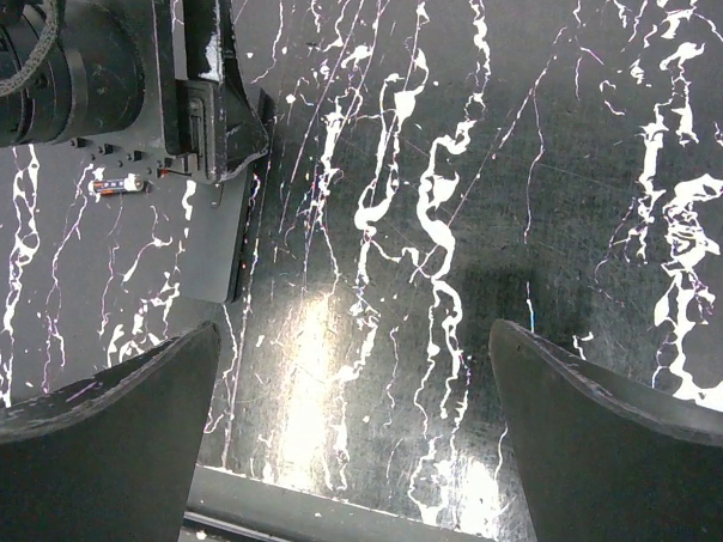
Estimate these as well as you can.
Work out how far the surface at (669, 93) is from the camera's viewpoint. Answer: I'd estimate 10.2 inches.
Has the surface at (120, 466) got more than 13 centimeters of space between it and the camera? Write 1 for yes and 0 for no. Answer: 0
